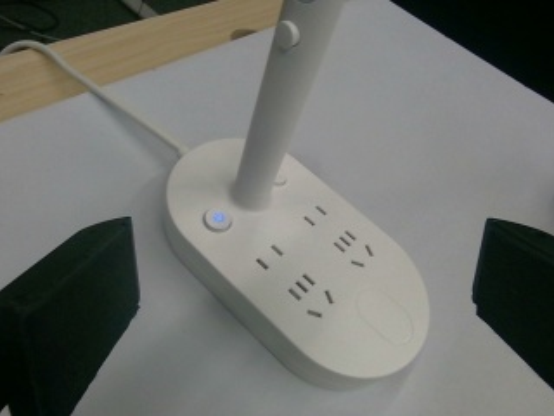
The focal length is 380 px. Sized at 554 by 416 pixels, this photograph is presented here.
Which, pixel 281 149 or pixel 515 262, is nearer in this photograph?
pixel 515 262

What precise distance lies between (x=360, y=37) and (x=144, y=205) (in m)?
0.349

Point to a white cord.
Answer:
(94, 84)

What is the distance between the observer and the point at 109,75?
33.8cm

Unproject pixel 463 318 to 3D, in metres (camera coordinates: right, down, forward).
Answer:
(0.128, 0.076, 0.260)

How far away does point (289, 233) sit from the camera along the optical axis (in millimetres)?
223

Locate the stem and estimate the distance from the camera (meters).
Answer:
[270, 113], 0.170 meters

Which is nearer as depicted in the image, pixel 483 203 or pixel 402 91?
pixel 483 203

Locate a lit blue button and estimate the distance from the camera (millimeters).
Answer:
(217, 219), 213 millimeters

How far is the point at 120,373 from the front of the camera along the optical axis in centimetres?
18.6

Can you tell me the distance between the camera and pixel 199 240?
20.7 cm

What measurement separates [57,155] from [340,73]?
0.921 ft

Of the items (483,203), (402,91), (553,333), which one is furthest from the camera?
(402,91)

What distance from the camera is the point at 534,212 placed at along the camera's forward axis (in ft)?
1.141

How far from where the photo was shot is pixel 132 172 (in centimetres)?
25.8

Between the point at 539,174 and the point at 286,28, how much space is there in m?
0.363

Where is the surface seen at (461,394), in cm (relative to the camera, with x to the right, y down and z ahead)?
(11.1, 11.2, 22.7)

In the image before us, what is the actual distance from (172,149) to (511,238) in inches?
9.47

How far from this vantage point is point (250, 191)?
21.4 cm

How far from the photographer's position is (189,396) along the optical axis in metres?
0.188
